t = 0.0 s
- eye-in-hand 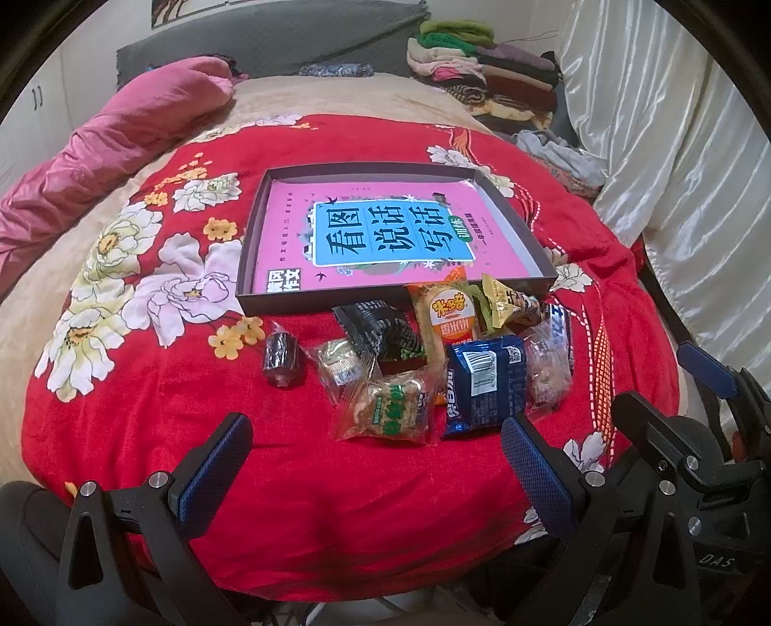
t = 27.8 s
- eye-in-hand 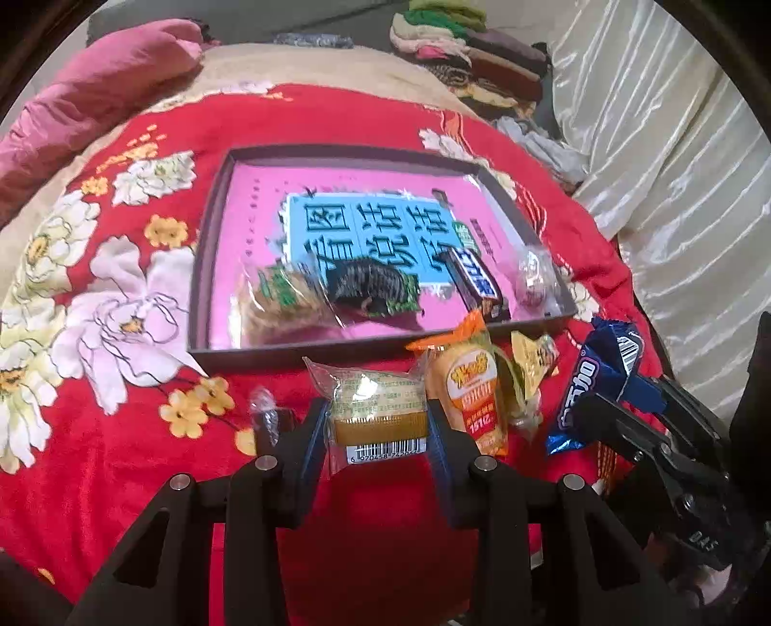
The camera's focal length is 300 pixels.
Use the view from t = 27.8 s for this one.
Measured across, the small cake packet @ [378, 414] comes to 3.5 centimeters.
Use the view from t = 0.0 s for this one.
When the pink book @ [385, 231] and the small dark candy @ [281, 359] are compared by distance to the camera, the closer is the small dark candy.
